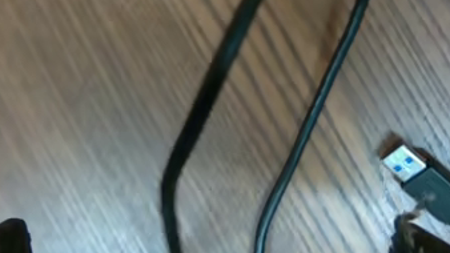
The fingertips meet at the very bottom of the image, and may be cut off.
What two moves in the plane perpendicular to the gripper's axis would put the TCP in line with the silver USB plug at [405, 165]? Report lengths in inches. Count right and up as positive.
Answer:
[3.1, -1.2]
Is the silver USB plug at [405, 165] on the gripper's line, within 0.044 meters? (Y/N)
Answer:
N
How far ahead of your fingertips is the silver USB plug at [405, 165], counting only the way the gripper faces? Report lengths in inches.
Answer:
2.8
